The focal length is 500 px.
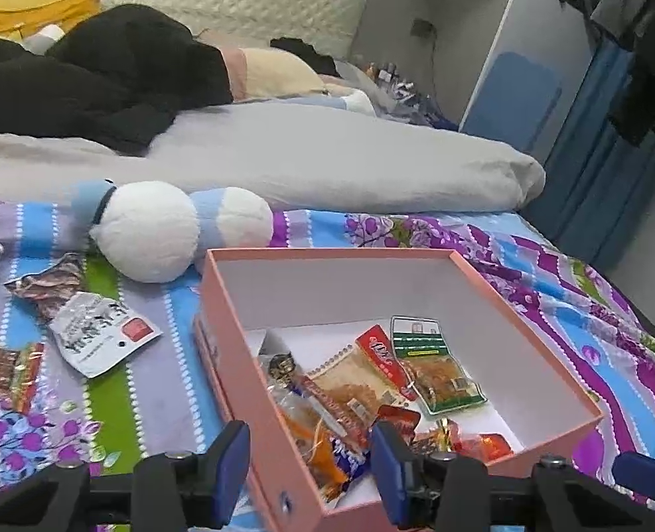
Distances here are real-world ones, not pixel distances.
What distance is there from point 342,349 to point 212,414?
17.4 centimetres

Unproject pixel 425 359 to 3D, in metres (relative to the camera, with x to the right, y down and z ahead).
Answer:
(0.123, 0.116, 0.610)

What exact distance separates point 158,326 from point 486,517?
525mm

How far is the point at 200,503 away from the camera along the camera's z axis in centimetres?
8.8

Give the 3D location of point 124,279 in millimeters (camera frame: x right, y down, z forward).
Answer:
(-258, 13, 597)

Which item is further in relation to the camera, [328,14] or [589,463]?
[328,14]

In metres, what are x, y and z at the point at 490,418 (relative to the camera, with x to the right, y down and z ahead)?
(0.202, 0.183, 0.569)

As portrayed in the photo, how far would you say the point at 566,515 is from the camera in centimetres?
7.1

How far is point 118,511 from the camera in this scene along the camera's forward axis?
0.082m

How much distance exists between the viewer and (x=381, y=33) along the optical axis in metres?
2.172

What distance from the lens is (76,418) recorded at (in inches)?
16.48

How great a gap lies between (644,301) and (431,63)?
1619mm

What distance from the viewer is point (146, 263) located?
1.875ft

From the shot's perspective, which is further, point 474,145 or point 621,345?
point 474,145

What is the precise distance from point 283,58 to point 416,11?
119.1 cm

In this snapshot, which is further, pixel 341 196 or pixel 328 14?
pixel 328 14

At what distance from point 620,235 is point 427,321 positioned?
2185mm

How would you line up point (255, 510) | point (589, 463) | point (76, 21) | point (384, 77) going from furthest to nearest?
1. point (384, 77)
2. point (76, 21)
3. point (589, 463)
4. point (255, 510)

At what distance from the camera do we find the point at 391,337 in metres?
0.613

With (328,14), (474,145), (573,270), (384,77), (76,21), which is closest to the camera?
(573,270)

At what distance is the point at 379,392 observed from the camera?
0.548m

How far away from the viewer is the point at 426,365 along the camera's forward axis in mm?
604

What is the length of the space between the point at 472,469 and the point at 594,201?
2668 millimetres
